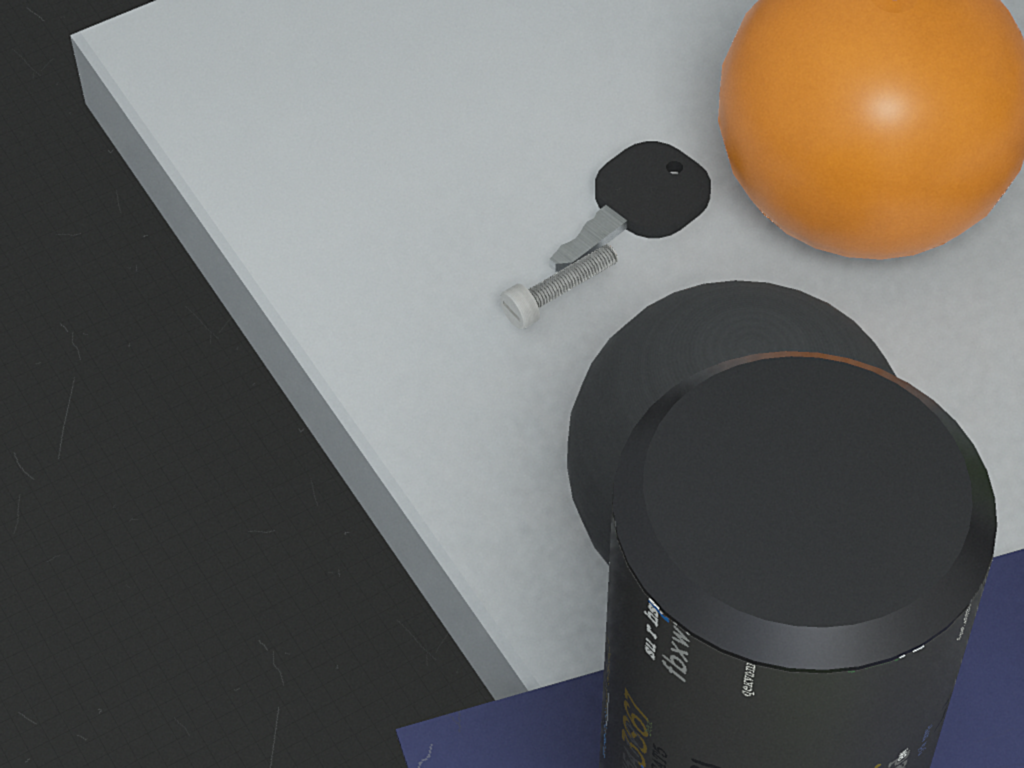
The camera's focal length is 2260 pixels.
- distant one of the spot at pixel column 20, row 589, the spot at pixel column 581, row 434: the spot at pixel column 20, row 589
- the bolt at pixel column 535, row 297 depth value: 497 mm
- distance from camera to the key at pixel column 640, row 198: 518 mm
